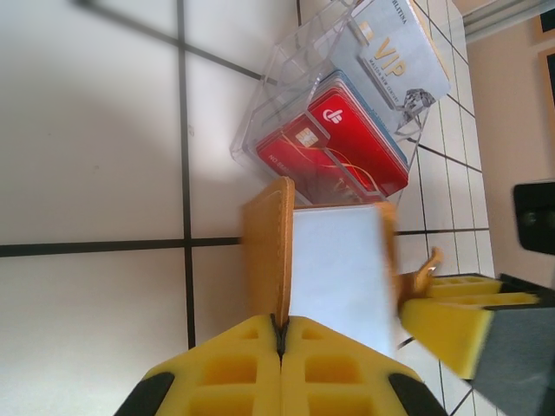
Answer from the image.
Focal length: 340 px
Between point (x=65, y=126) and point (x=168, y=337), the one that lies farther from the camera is point (x=168, y=337).
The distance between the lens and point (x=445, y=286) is 7.7 inches.
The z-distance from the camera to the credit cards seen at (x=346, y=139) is 7.4 inches.
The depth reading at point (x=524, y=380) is 6.0 inches.
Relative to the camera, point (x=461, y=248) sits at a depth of 18.4 inches.
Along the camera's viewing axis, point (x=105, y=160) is 5.5 inches out.
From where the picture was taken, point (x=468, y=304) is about 6.6 inches away.
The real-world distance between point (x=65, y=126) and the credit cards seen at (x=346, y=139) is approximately 5.2 inches.
